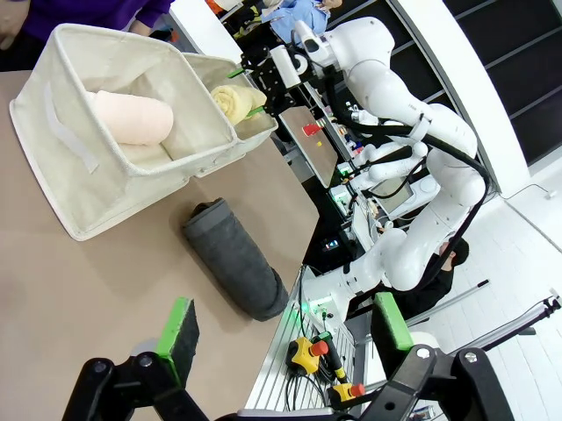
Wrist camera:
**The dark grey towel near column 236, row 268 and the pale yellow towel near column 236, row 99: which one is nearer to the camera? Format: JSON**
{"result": "dark grey towel"}

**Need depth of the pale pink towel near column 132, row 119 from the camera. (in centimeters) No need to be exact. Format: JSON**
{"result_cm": 41}

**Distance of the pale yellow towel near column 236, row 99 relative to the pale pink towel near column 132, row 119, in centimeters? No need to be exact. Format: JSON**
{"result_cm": 23}

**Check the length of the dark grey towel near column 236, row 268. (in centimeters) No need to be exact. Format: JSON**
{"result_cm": 22}

